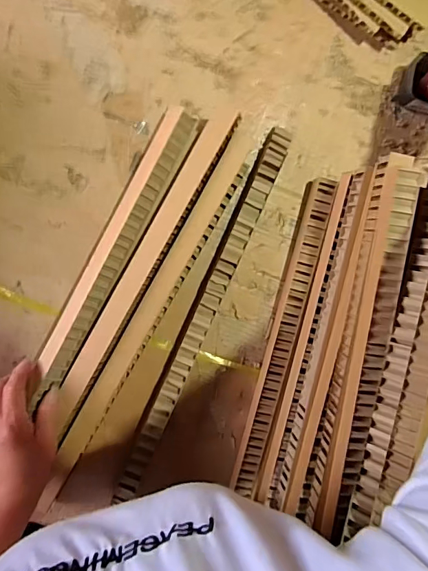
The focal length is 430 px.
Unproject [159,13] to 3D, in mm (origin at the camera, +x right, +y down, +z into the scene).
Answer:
(-64, -323, 510)

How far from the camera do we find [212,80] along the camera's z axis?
0.525 meters

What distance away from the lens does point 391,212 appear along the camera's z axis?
1.362ft

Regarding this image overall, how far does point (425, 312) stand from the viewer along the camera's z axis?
408mm

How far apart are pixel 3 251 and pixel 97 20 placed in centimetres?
29.1

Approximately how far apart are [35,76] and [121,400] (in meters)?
0.401

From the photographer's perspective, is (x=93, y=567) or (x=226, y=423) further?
(x=226, y=423)

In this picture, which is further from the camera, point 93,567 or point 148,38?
point 148,38

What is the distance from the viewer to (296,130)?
1.785 ft

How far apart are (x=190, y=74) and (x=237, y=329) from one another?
0.321 metres

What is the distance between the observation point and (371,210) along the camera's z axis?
0.454 meters

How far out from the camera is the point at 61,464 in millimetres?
495

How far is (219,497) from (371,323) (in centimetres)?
22.3

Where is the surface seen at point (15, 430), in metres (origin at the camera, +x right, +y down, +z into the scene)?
(-0.198, 0.145, 0.430)

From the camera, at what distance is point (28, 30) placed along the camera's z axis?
1.622ft

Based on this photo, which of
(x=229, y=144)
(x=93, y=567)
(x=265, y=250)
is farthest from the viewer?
(x=265, y=250)

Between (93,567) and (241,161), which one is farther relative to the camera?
(241,161)

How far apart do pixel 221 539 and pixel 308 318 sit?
0.301 m

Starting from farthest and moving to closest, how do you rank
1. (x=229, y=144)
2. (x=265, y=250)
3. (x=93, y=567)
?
(x=265, y=250) → (x=229, y=144) → (x=93, y=567)

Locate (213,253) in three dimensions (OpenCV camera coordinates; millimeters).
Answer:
(0, -41, 548)

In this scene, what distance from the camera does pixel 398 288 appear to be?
0.425 m

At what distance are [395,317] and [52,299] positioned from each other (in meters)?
0.394

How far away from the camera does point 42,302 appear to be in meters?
0.527
